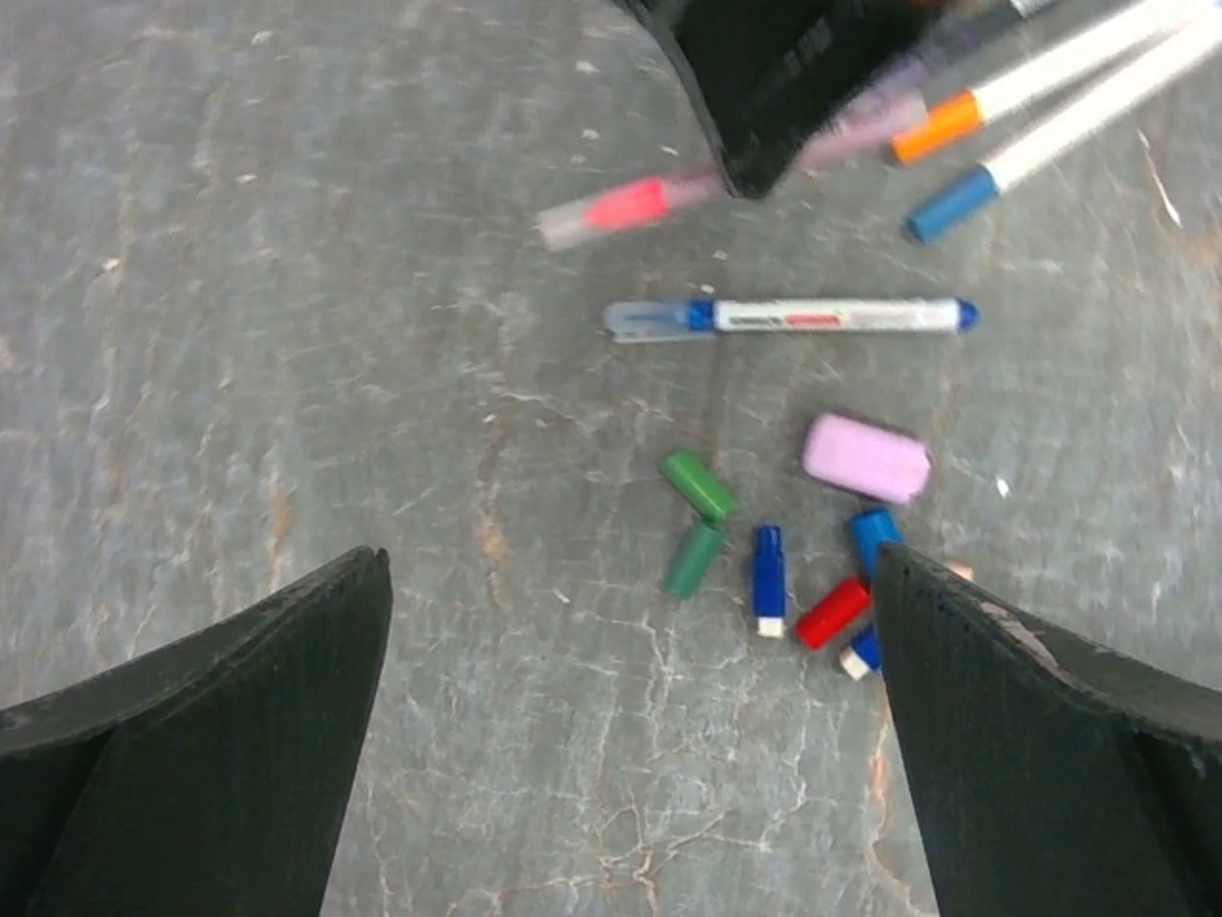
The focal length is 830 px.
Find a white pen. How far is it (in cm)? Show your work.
Location: (678, 319)
Edge pixels: (606, 323), (976, 312)
Size in pixels = √((976 − 606)² + (323 − 312)²) = 370 px
Physical size ≈ 13.5 cm
Distance from the camera = focal length × physical size / size in pixels = 830 × 13.5 / 370 = 30.3 cm
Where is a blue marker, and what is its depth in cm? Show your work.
Location: (770, 597)
Edge pixels: (769, 526), (769, 637)
Size in pixels = 637 − 526 = 111 px
Physical size ≈ 4.2 cm
Distance from the camera = focal length × physical size / size in pixels = 830 × 4.2 / 111 = 31.4 cm
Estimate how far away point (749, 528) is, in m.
0.321
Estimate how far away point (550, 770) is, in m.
0.344
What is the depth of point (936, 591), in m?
0.117
